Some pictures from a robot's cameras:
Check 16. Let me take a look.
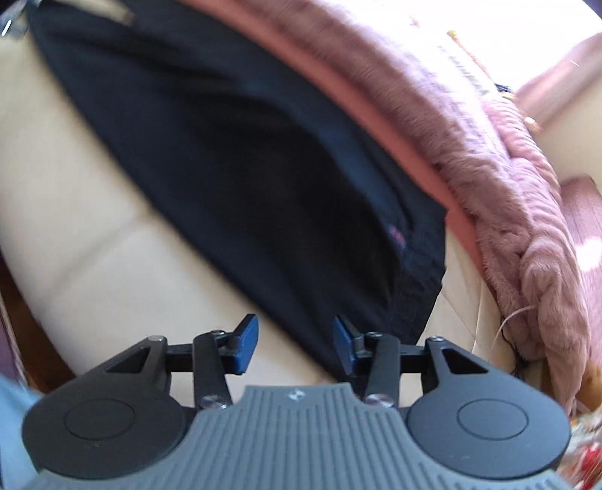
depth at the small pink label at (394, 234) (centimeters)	31.0
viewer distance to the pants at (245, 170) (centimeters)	26.3
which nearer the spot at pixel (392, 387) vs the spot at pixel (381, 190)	spot at pixel (392, 387)
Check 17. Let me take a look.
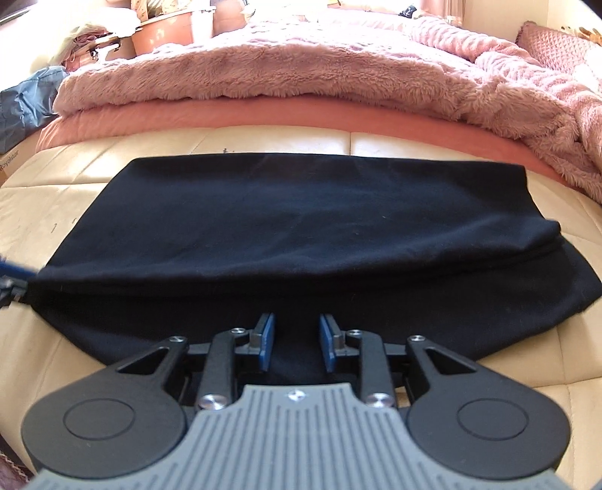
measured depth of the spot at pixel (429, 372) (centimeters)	6.3
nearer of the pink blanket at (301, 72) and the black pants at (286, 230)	black pants
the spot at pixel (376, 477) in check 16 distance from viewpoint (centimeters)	3.4
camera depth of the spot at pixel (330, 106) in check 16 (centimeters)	40.2
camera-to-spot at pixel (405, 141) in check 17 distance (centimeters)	32.9
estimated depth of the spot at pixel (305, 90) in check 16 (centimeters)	38.7
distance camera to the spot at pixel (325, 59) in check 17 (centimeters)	35.1
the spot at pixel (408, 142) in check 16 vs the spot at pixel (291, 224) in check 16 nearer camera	spot at pixel (291, 224) in check 16
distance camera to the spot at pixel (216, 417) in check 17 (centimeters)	4.9
